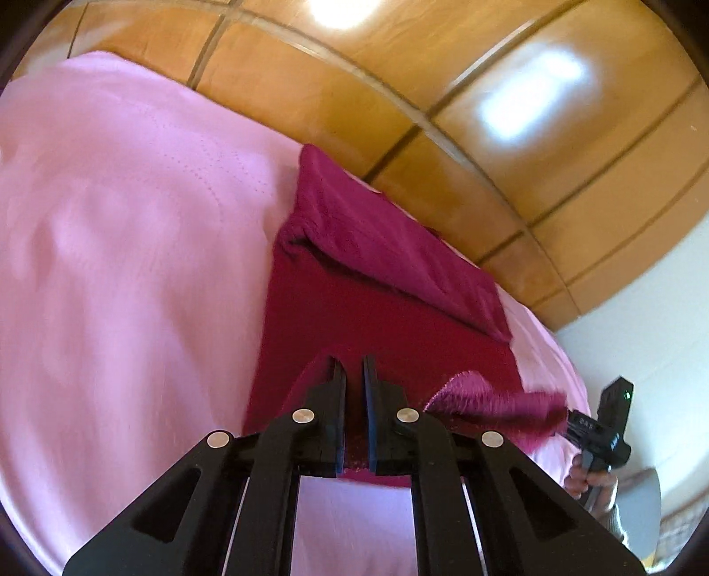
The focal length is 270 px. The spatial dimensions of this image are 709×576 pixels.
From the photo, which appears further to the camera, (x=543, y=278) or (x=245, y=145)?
(x=543, y=278)

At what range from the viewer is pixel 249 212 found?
238 mm

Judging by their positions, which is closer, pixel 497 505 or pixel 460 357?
pixel 497 505

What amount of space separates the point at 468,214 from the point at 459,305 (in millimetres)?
299

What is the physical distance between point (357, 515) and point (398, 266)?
22.3 centimetres

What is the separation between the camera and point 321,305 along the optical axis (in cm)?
20.8

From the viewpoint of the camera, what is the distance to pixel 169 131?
0.214 metres

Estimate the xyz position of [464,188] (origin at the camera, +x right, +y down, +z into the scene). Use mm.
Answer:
(214, -219, 487)

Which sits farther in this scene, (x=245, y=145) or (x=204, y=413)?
(x=245, y=145)

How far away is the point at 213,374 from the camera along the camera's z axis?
0.151 m

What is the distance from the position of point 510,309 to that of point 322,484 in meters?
0.655

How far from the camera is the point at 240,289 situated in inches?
7.69

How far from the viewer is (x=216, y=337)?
16.5cm

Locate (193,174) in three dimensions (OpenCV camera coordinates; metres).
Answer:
(-0.159, -0.120, 0.213)

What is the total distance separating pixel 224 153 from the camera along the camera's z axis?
255mm

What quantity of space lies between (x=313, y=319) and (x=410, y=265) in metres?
0.131

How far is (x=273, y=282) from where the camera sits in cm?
20.1
